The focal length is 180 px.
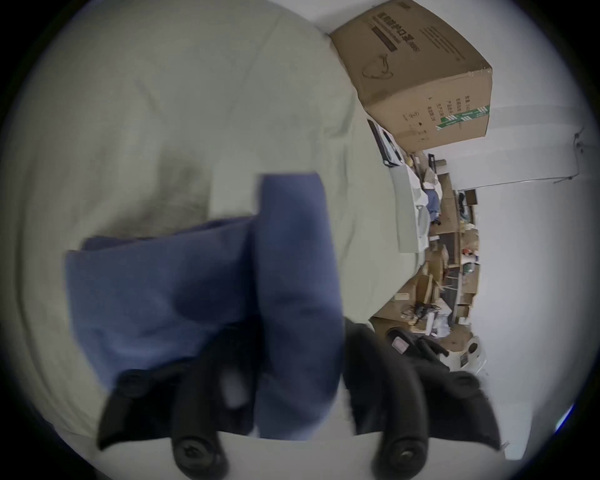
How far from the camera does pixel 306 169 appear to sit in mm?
243

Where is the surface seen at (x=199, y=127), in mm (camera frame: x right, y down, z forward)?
(-106, -119, 143)

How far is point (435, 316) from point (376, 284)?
2028 mm

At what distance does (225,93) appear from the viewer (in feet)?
0.525

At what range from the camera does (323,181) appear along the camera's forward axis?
0.266m

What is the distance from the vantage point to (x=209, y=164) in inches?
5.98

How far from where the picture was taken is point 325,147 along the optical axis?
276 mm

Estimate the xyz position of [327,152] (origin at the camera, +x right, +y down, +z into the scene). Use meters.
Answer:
(0.047, -0.152, 0.280)

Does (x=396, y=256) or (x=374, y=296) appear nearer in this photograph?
(x=374, y=296)

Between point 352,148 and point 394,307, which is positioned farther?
point 394,307

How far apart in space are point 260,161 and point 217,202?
7.5 centimetres

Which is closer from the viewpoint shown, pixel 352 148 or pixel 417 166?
pixel 352 148

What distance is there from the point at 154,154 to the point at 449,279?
3.005 m

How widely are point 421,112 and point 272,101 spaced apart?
0.588m

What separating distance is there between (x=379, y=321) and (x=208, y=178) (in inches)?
56.19

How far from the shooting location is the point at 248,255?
0.100m

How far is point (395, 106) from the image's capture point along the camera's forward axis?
1.409 feet

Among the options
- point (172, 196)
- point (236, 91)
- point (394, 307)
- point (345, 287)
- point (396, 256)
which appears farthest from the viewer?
point (394, 307)

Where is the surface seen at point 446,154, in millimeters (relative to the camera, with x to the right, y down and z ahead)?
(2023, -1199, 1712)

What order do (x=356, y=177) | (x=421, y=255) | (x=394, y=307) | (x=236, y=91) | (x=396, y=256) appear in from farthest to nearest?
(x=394, y=307) → (x=421, y=255) → (x=396, y=256) → (x=356, y=177) → (x=236, y=91)

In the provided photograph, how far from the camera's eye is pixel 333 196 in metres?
0.280

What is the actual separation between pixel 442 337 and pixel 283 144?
8.915 feet

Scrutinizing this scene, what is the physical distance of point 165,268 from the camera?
0.269ft
